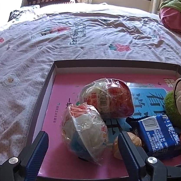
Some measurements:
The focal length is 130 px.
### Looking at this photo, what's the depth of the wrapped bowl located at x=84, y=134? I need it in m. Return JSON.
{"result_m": 0.123}

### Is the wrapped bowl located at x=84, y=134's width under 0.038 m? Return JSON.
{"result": false}

